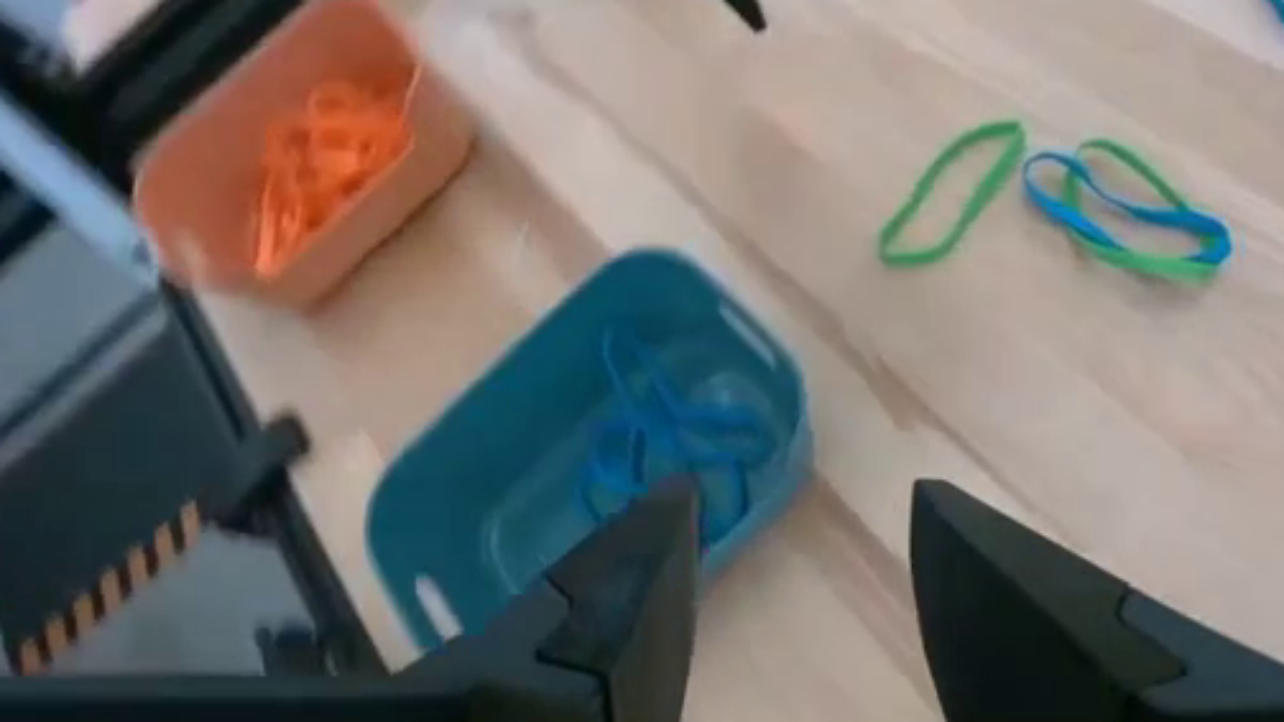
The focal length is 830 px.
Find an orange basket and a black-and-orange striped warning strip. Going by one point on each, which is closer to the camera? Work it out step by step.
Orange basket: at (335, 44), depth ≈ 41.8 cm
Black-and-orange striped warning strip: at (149, 559), depth ≈ 148.7 cm
Comparison: 41.8 < 148.7
Closer to the camera: orange basket
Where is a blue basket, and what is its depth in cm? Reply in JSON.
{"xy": [478, 514], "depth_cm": 33.4}
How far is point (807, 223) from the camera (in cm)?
35.2
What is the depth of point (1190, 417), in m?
0.280
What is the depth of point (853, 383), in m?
0.320
